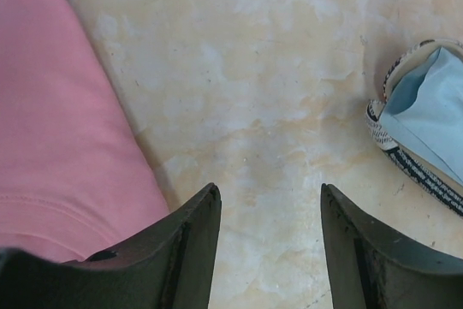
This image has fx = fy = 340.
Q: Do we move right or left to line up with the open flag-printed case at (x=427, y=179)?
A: Right, no doubt.
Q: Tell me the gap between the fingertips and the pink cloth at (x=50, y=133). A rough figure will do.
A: Close to 5 inches.
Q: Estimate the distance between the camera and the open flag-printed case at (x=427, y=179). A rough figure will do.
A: Roughly 8 inches.
